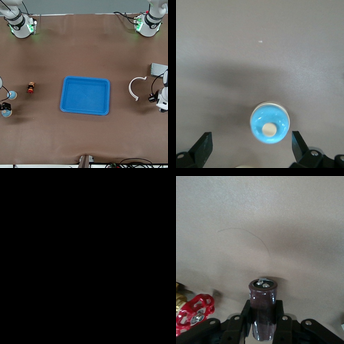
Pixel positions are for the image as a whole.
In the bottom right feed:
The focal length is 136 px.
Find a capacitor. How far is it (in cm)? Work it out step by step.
Position in the image: (262, 308)
Edges: (251, 309), (275, 309)
Size in the image = 275 - 251 = 24 px
Actual size ≈ 2.4 cm
Distance from the camera = focal length * actual size / size in the image = 136 * 2.4 / 24 = 13.6 cm
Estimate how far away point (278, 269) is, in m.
0.160
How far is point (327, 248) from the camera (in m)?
0.147
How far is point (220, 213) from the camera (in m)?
0.146
